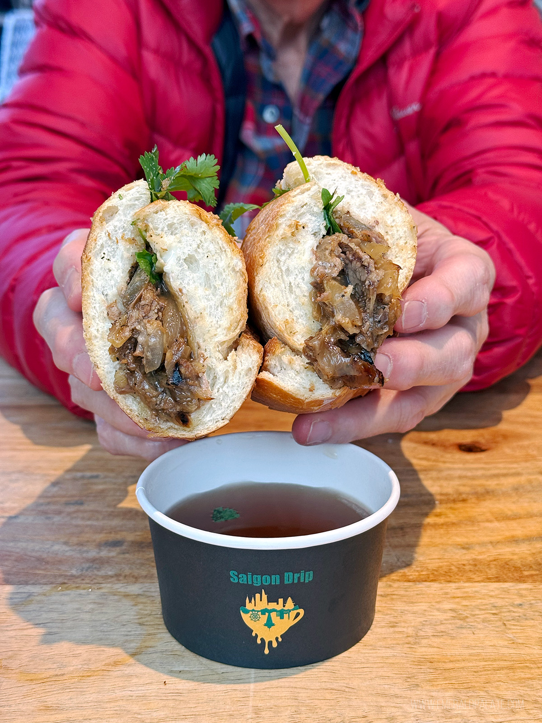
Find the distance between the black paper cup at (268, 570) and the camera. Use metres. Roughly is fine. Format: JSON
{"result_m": 0.34}
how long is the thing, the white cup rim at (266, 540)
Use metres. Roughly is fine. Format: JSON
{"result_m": 0.09}
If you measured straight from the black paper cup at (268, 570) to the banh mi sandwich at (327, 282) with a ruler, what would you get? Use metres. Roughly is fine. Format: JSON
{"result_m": 0.11}
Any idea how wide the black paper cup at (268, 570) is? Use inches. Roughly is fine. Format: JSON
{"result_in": 3}
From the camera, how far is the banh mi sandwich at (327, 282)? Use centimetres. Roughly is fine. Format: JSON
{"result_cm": 37}
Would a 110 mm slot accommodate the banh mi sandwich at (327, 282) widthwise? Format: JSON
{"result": true}
